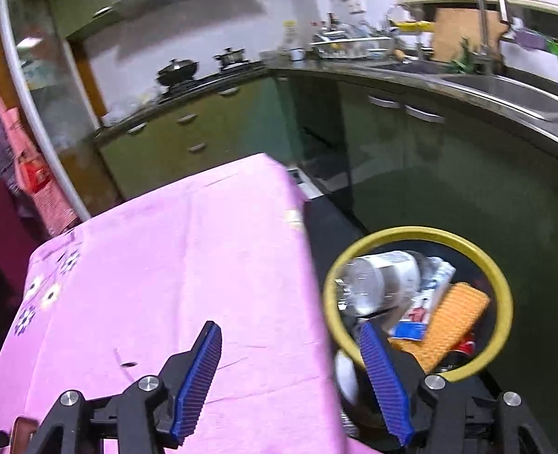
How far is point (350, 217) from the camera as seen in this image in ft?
4.78

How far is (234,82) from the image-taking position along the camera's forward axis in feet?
5.48

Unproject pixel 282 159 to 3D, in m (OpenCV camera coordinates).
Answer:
(0.021, -0.501, 2.080)

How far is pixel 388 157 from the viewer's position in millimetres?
876

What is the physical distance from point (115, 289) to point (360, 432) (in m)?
0.51

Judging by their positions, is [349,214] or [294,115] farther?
[294,115]

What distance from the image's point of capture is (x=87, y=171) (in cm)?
142.6

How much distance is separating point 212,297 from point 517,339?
0.71m

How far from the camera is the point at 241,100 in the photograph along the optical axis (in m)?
1.74

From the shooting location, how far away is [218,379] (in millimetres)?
218

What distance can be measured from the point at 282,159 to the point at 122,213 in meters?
1.67

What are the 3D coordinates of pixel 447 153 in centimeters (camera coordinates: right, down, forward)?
(40.5, -19.0, 58.9)

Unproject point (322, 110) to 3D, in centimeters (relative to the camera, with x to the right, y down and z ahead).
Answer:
(19.7, -55.0, 124.7)

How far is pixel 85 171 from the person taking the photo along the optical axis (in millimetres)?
1399

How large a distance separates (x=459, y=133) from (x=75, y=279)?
0.83m

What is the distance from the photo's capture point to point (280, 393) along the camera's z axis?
0.20 meters

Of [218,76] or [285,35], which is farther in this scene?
[285,35]

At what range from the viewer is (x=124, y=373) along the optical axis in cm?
23.8

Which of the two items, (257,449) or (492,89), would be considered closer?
(257,449)

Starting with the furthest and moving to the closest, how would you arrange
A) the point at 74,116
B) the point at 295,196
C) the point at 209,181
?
the point at 74,116, the point at 209,181, the point at 295,196

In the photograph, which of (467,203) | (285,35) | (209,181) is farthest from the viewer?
(285,35)

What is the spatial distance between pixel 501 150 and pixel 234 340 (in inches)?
22.43

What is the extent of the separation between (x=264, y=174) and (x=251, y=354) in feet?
1.04
